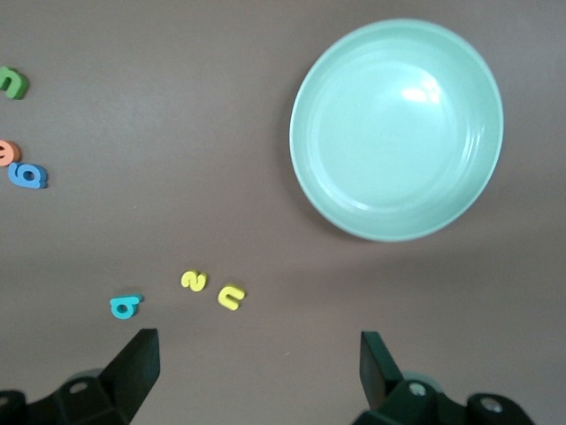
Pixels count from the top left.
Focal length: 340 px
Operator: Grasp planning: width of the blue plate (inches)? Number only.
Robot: 7.8
